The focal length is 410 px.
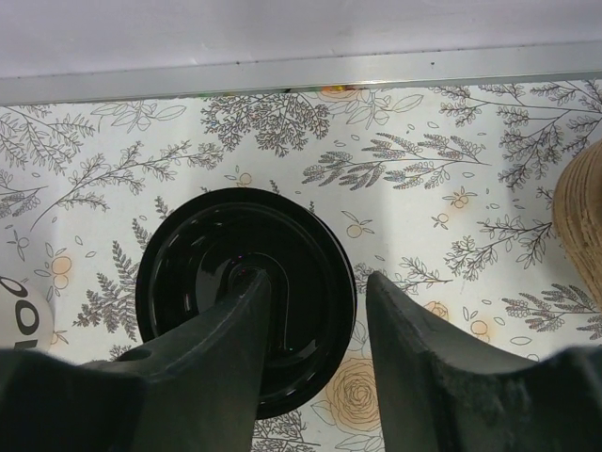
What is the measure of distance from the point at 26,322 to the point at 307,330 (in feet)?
0.549

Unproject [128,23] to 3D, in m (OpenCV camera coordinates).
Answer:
(-0.104, -0.122, 0.249)

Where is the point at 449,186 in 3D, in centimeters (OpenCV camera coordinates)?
(8.8, -2.3, 23.7)

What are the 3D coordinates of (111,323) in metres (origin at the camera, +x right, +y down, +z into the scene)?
(-0.112, 0.058, 0.244)

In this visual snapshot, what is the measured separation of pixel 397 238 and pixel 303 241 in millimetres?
104

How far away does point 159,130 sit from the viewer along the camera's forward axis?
10.46 inches

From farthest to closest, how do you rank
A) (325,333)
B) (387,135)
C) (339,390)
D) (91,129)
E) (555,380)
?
(91,129), (387,135), (339,390), (325,333), (555,380)

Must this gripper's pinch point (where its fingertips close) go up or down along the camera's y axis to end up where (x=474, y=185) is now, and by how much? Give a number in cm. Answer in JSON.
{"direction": "up", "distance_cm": 4.4}

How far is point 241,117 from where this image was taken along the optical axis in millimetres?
261

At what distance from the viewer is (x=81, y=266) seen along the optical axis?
25.3cm

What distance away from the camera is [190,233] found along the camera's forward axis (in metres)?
0.156

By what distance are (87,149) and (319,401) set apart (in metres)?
0.214

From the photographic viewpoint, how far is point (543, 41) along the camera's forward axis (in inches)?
9.96

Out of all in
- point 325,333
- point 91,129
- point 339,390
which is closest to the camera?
point 325,333

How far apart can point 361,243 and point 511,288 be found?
87 millimetres

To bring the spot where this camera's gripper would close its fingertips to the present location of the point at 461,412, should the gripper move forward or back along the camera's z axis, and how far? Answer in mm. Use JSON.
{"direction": "back", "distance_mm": 100}

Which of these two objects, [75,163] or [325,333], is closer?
[325,333]

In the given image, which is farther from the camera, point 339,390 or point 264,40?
point 264,40

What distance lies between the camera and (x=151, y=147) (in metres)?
0.264

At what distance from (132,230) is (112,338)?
6.5 centimetres

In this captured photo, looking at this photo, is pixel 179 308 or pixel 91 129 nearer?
pixel 179 308

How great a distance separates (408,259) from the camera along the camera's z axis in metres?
0.232

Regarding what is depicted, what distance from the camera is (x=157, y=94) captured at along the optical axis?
27.4 cm

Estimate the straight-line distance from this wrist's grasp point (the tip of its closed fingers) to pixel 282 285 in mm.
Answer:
15

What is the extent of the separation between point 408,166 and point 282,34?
0.112 metres

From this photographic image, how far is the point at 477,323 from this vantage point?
22.1cm

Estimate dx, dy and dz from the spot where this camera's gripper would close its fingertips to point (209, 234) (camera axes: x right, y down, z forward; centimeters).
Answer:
(-4.1, -1.7, 0.8)
